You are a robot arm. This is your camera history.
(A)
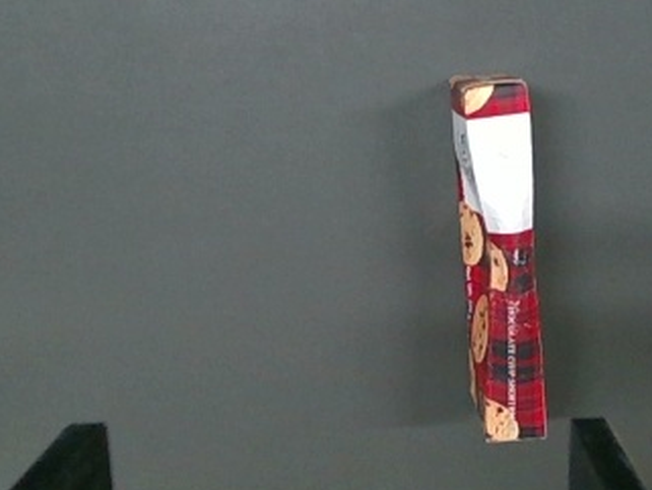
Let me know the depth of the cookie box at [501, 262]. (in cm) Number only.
49.0
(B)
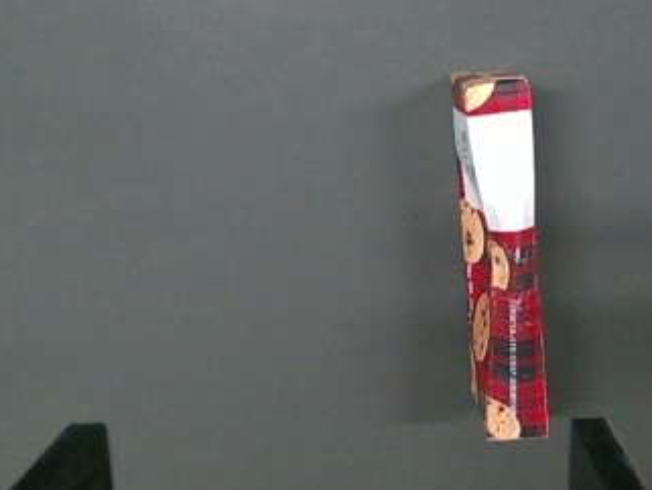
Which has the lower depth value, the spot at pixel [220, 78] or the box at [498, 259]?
box at [498, 259]
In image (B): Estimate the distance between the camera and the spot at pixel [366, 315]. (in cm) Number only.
59.8
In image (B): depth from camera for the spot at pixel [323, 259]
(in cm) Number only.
59.0
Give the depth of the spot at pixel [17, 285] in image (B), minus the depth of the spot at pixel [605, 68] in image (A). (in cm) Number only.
8.9
